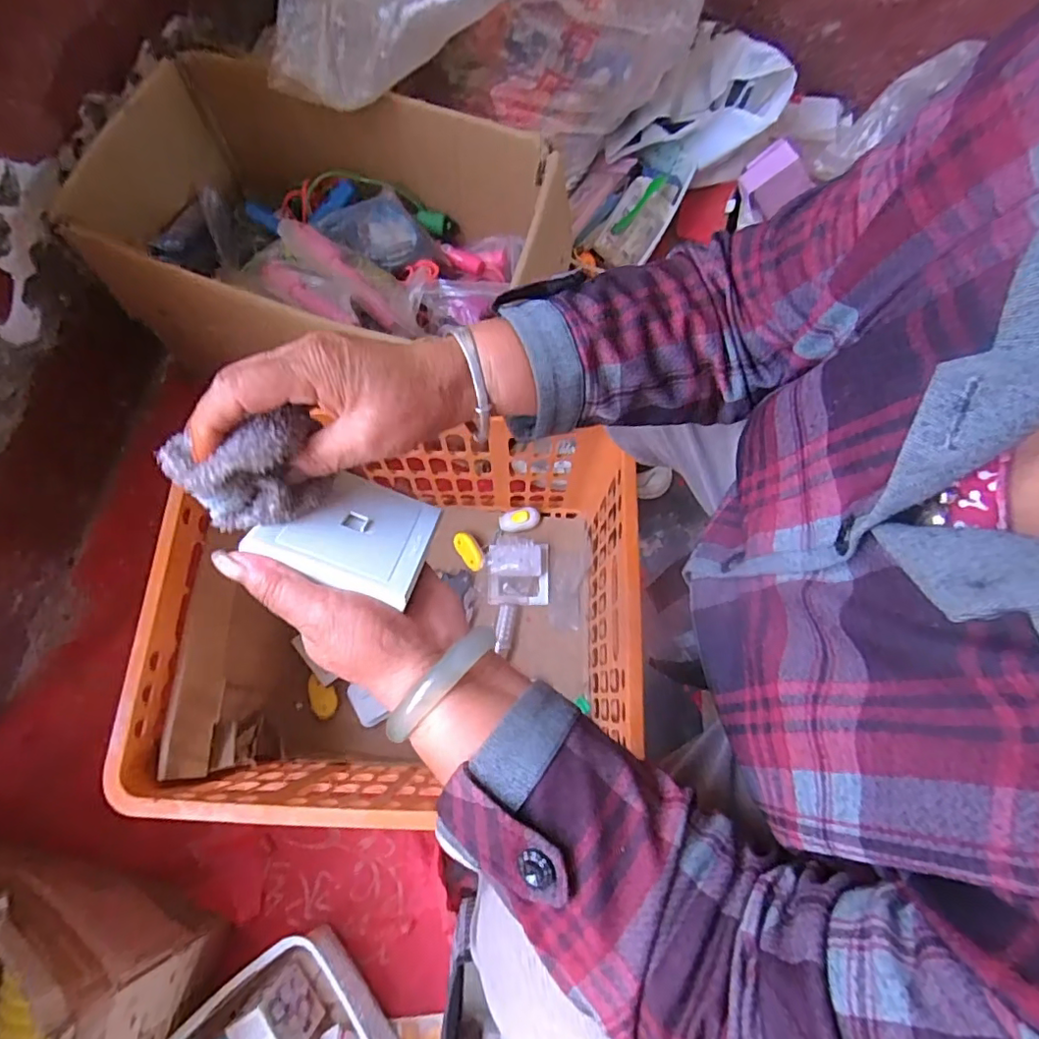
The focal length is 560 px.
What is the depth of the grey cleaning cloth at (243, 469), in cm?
28.1
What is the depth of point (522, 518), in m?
0.801
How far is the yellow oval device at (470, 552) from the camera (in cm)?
79.5
